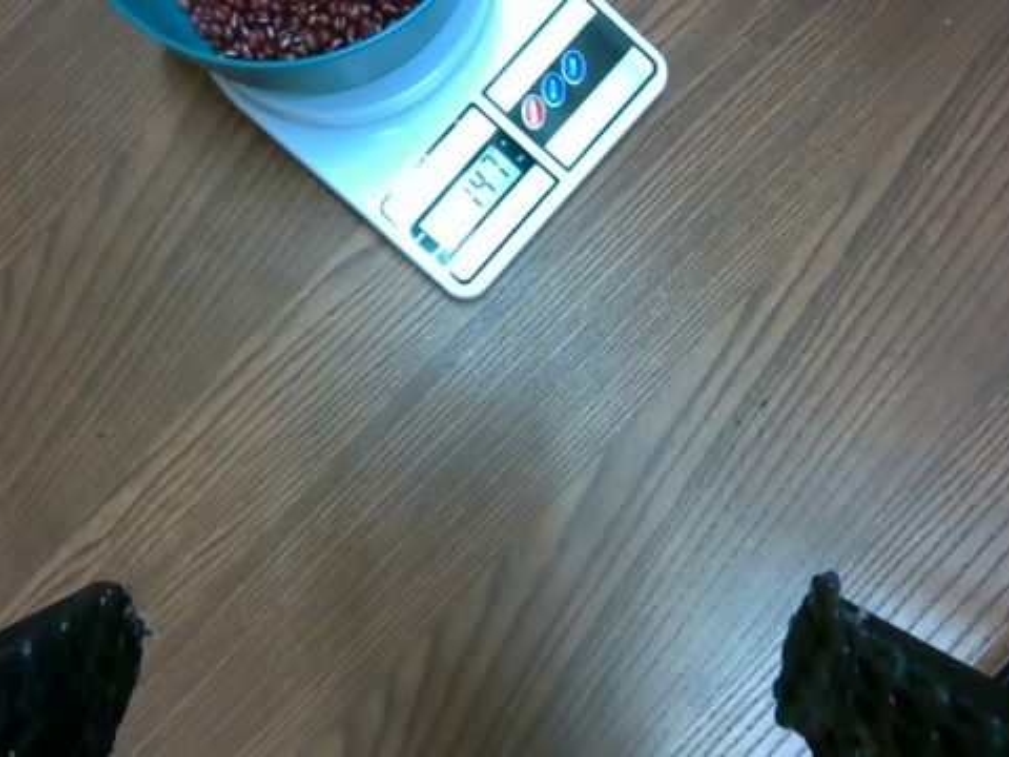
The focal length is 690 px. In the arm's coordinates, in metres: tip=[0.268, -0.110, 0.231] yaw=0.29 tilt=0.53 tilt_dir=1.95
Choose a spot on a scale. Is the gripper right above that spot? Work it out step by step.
Scale: pixel (457, 148)
Spot straight below the gripper: (493, 484)
Offset right in the image ~ -0.018 m
Offset up in the image ~ 0.159 m
Image right, in the arm's axes = (cos(yaw), sin(yaw)) = (cos(0.29), sin(0.29)) = (0.958, 0.286)
Image up, in the arm's axes = (-sin(yaw), cos(yaw)) = (-0.286, 0.958)
Move = offset right * image right + offset up * image up = -0.018 * (0.958, 0.286) + 0.159 * (-0.286, 0.958) = (-0.063, 0.147) m
Goal = tip + move = (0.268, -0.110) + (-0.063, 0.147) = (0.205, 0.037) m
Distance to move = sqrt((-0.063)**2 + 0.147**2) = 0.160 m
Lined up (within 0.02 m)? 0.160 >= 0.02, so no
